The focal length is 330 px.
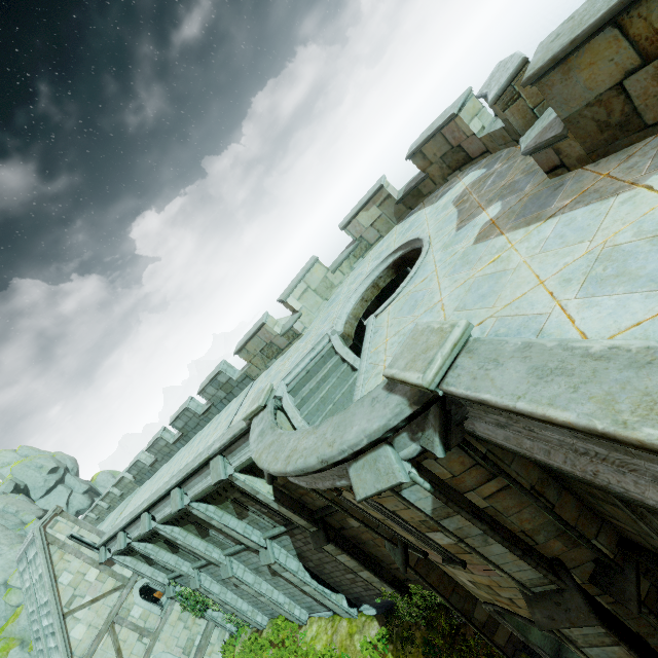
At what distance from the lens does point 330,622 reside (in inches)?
611

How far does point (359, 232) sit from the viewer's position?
40.8 ft

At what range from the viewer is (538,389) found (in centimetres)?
262

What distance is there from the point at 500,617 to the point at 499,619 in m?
0.33

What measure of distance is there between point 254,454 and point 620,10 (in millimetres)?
8389

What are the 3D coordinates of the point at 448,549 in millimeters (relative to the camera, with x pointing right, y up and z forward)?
(2335, -4299, 6414)

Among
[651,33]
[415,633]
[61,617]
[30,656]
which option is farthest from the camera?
[30,656]

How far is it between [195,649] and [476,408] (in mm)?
25851

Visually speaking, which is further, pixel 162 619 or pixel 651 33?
pixel 162 619

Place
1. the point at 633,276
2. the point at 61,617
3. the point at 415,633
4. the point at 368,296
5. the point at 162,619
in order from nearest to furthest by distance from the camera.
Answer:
the point at 633,276
the point at 368,296
the point at 415,633
the point at 61,617
the point at 162,619

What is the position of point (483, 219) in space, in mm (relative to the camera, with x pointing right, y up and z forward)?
(2866, 2028, 6094)

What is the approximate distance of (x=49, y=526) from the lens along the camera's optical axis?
1862cm

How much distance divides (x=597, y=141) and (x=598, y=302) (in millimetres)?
2720

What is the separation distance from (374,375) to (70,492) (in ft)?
187

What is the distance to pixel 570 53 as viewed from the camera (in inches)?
144

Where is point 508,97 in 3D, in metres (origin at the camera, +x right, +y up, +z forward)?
(2.77, 3.58, 5.08)

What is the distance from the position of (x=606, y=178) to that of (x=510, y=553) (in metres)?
5.58

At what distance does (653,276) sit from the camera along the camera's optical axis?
8.71 feet

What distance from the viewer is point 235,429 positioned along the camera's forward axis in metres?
10.2

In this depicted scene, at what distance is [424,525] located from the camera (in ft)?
19.9

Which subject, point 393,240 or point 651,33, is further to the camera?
point 393,240

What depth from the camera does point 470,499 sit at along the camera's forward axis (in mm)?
5203

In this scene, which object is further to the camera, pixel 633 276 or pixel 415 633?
pixel 415 633
